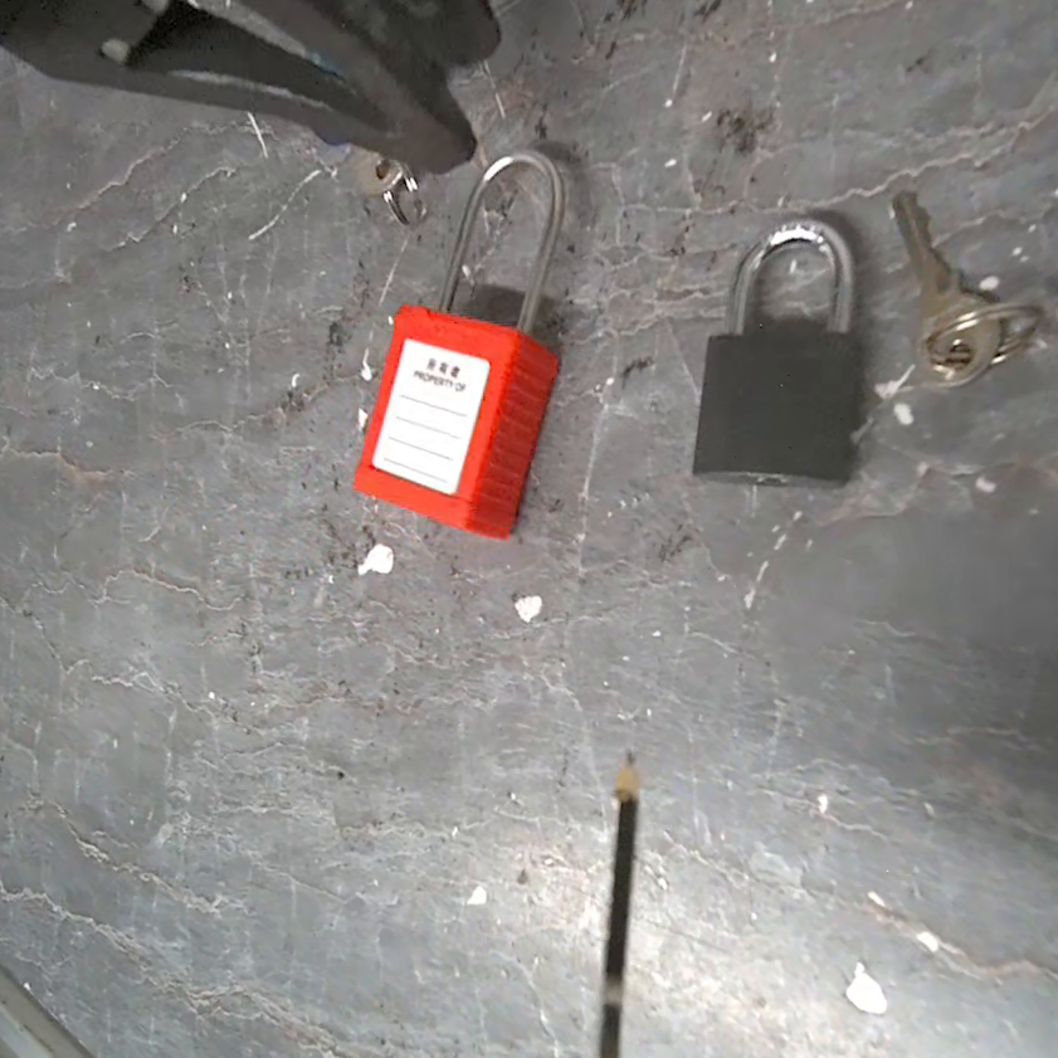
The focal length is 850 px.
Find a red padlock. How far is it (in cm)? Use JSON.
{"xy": [469, 373], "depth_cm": 19.9}
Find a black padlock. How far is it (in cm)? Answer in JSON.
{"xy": [780, 378], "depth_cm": 17.4}
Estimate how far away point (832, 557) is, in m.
0.180
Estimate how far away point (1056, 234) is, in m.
0.161
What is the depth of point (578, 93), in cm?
21.0
